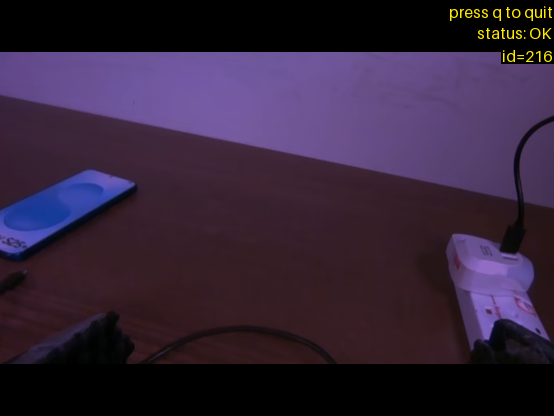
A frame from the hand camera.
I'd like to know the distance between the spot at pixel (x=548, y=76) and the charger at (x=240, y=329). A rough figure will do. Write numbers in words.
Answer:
Fifty-three centimetres.
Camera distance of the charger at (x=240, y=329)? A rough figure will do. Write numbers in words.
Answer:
Thirty-one centimetres.
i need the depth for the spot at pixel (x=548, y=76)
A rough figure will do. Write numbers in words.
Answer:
Fifty centimetres.
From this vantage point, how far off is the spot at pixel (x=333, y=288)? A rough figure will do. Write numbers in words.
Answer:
Thirty-seven centimetres.
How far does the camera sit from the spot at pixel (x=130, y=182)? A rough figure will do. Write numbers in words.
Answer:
Forty-seven centimetres.
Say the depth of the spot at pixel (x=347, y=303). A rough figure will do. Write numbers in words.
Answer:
Thirty-five centimetres.
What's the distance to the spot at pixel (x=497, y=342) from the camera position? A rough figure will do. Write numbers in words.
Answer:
Nine centimetres.
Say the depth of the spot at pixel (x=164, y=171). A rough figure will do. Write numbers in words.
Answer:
Fifty-three centimetres.
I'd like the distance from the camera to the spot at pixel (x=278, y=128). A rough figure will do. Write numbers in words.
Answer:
Sixty-two centimetres.
